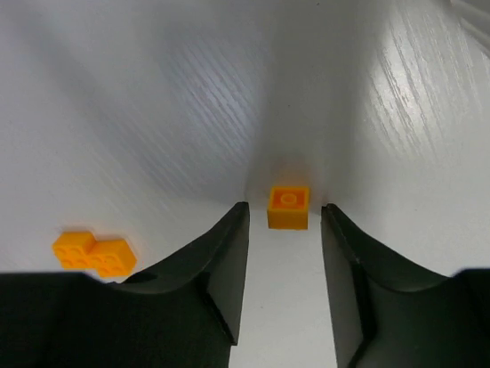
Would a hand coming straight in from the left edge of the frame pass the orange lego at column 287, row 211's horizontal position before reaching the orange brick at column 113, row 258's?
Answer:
no
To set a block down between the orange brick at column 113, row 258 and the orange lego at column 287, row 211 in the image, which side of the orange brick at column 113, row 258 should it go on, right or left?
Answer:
right
